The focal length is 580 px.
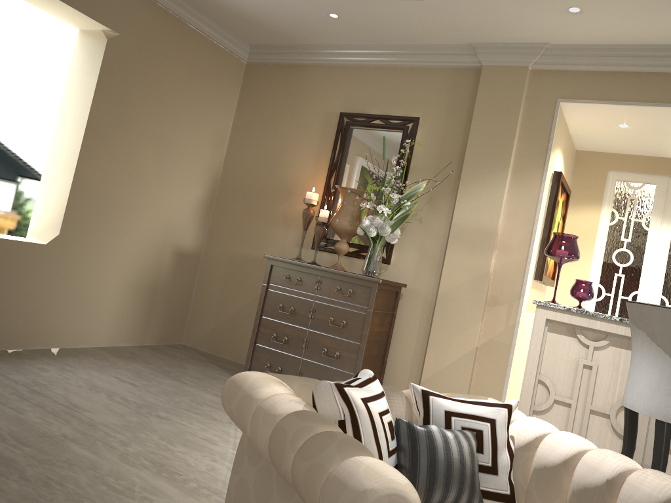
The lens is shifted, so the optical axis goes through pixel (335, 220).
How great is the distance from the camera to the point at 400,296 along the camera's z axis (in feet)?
12.0

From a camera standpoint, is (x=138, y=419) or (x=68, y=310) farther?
(x=68, y=310)

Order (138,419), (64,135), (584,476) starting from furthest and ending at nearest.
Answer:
(64,135)
(138,419)
(584,476)

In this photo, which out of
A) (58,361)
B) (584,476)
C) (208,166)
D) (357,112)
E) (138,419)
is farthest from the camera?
(208,166)

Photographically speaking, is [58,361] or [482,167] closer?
[58,361]

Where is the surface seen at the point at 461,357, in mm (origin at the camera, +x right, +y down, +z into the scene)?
(744, 808, 3424)

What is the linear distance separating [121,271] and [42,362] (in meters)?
0.85

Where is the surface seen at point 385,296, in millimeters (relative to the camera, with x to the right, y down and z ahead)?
(300, 455, 3472)

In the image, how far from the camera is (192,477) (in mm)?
2051

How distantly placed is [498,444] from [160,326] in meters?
3.31

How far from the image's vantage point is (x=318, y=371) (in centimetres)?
341

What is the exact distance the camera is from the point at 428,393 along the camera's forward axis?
1.46m

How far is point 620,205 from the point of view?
4.23 m

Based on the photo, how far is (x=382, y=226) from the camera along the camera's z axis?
3372 millimetres

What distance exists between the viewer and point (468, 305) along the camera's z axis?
3456 millimetres

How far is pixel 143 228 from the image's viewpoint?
3.95 m

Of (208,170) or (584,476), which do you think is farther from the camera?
(208,170)

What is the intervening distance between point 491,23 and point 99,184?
2.54 meters

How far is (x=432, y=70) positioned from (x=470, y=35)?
14.8 inches

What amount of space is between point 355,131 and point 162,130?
1.33 metres

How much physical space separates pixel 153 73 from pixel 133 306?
157cm

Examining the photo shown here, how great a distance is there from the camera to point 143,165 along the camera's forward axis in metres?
3.87

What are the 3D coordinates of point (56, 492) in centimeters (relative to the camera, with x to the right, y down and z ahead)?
(-83, 81, 173)
